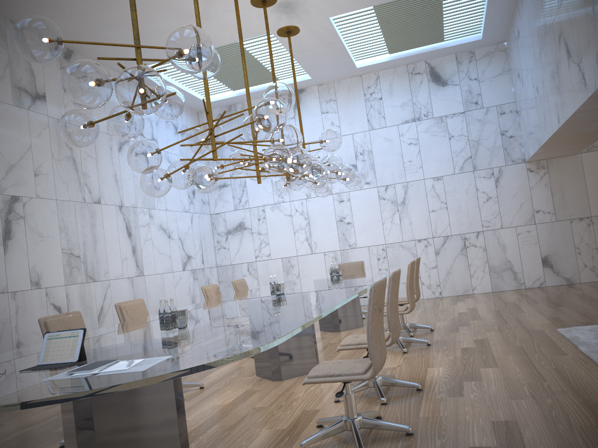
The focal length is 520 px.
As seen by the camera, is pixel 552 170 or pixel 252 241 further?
pixel 252 241

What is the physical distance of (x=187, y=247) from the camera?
36.1 ft

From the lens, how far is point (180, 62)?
303 cm

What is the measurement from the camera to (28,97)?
730 centimetres

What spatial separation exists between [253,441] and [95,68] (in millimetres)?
2579

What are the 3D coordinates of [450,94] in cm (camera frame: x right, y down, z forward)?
(317, -272, 1083)

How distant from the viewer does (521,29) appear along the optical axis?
28.6 ft

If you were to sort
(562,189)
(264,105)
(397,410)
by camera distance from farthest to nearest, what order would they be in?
1. (562,189)
2. (264,105)
3. (397,410)

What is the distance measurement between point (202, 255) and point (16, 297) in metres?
5.24

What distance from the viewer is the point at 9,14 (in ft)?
23.1

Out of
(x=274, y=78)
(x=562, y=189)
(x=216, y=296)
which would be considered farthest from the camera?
(x=562, y=189)

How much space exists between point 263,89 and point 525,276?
6.76m

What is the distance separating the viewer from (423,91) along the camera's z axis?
11.0 meters

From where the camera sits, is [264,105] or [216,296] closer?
[264,105]

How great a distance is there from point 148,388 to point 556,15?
21.0 feet

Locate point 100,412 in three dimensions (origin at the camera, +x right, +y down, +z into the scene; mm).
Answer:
(-980, 931, 2560)

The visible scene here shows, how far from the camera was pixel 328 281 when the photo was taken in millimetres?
6985

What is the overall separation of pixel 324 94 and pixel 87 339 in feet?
29.7

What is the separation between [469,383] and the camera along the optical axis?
167 inches

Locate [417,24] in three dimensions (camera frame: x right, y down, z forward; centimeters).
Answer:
(214, -361, 936)

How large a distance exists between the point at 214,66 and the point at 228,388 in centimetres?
309

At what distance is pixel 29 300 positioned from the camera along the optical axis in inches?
267

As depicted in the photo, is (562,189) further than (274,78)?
Yes
